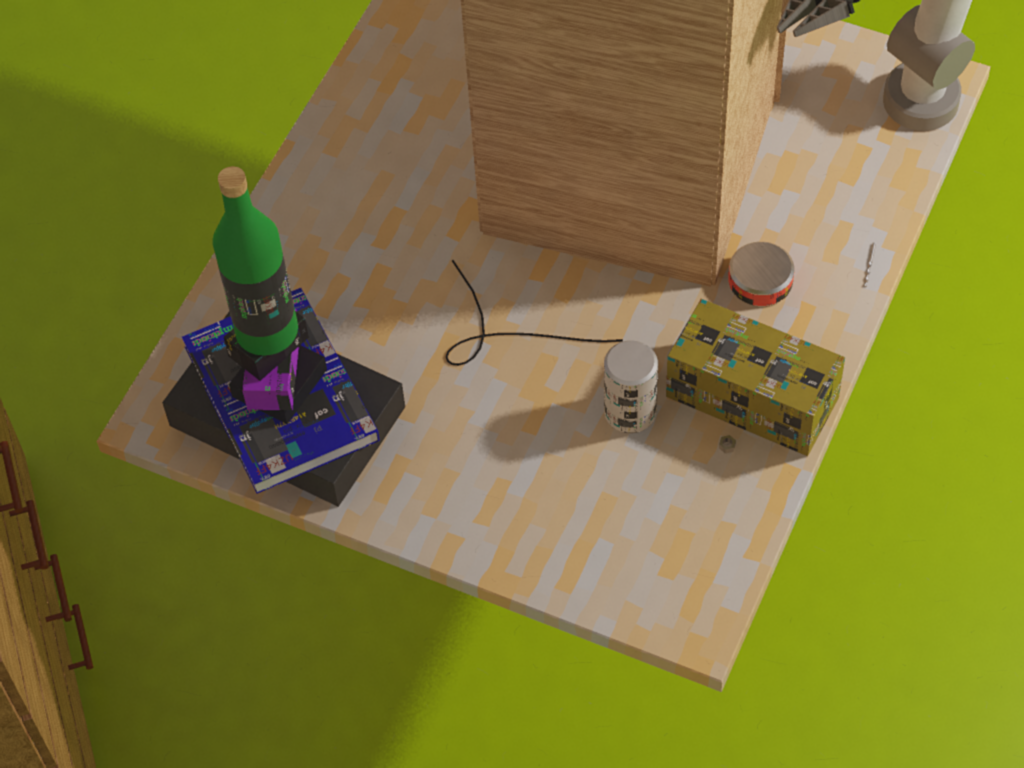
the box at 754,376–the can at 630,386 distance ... 0.5 feet.
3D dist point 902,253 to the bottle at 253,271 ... 3.0 feet.
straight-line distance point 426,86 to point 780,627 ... 3.2 feet.
